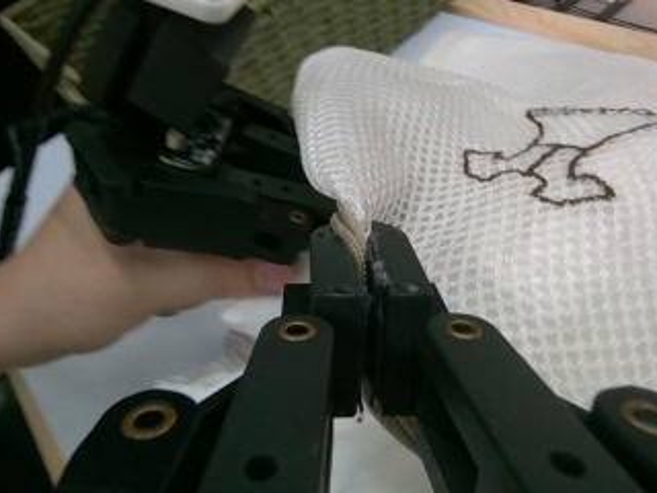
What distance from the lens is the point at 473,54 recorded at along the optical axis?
0.382 metres

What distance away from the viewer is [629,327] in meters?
0.147

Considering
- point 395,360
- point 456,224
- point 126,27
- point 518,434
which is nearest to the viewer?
point 518,434

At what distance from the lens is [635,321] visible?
148mm

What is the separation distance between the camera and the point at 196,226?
141mm

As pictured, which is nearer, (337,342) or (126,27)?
(337,342)

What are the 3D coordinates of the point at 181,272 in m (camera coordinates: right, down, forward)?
(-0.054, 0.010, 0.165)

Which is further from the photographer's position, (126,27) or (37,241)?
(37,241)

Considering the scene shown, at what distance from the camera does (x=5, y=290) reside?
0.176 meters

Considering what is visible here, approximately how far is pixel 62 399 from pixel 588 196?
36.4cm

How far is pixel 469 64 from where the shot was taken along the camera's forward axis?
0.375 meters

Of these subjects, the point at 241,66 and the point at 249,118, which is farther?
the point at 241,66

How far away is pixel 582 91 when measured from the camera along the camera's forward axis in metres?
0.313

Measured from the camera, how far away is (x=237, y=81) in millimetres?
324

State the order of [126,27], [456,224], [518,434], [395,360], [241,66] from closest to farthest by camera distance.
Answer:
[518,434], [395,360], [126,27], [456,224], [241,66]

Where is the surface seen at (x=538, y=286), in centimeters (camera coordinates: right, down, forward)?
(7.3, 1.4, 15.4)

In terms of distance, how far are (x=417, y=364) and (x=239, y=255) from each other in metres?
0.086

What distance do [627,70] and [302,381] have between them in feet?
1.211

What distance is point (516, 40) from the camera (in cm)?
38.2

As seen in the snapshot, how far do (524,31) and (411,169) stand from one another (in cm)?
31.1

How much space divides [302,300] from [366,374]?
0.064 ft

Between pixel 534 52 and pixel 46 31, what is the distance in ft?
1.506

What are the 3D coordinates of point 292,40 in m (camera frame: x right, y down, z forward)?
(-0.027, -0.156, 0.336)
